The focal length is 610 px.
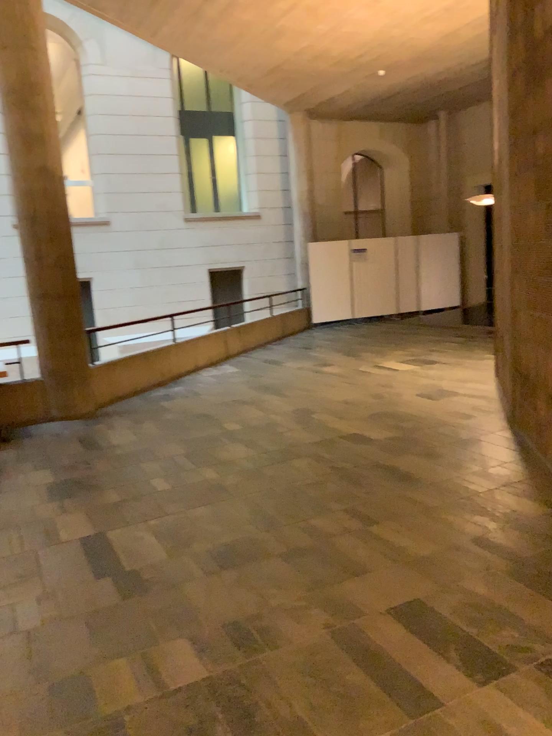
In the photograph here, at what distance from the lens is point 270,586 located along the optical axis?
9.84ft

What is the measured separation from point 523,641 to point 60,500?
320cm

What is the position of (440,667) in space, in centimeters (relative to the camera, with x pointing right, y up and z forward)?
(62, -115, 234)

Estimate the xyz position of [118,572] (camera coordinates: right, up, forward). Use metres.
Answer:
(-0.85, -1.10, 3.27)

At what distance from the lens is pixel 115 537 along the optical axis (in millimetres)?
3699

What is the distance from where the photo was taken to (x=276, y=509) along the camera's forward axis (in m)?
3.96

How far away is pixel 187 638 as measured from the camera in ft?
8.65

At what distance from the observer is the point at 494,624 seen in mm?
2572

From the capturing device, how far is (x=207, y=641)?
8.54ft

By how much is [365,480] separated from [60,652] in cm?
236

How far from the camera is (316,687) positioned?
228 centimetres

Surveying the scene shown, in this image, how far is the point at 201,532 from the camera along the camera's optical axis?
3.69m

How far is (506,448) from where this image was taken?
468 cm

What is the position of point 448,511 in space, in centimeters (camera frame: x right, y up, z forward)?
(103, -88, 370)

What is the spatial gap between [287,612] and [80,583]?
3.77 feet
